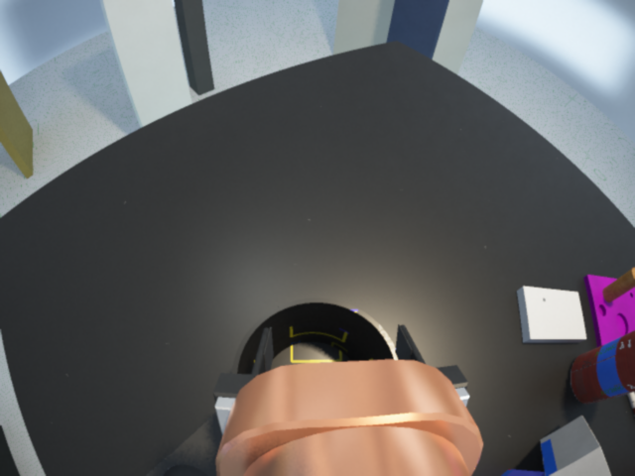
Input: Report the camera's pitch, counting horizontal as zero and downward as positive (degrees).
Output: 58
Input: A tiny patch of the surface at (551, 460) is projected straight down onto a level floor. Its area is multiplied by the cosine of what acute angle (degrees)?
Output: 90
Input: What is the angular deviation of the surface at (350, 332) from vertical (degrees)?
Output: 6
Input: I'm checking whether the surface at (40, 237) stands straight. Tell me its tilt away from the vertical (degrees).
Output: 90
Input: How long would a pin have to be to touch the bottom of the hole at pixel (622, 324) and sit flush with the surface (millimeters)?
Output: 5
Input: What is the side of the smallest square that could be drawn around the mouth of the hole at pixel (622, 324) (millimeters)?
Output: 29
